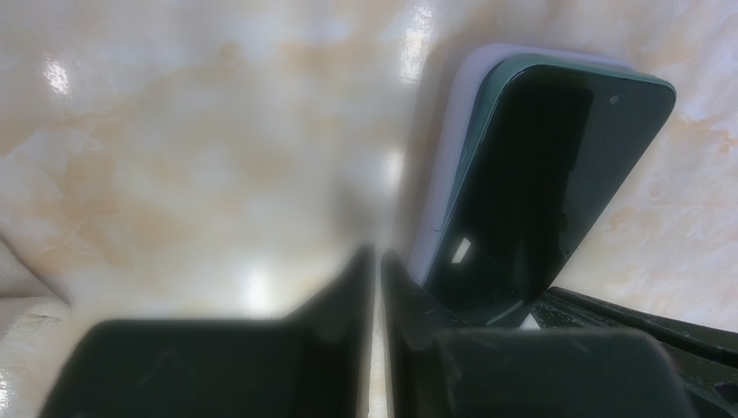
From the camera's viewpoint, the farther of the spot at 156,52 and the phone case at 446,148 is the phone case at 446,148.
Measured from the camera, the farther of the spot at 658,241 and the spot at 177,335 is the spot at 658,241.
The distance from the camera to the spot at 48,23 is 9.4 cm.
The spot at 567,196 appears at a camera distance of 14.3 cm.
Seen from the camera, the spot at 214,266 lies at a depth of 14.4 cm.
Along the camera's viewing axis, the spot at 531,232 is 15.0 cm out.
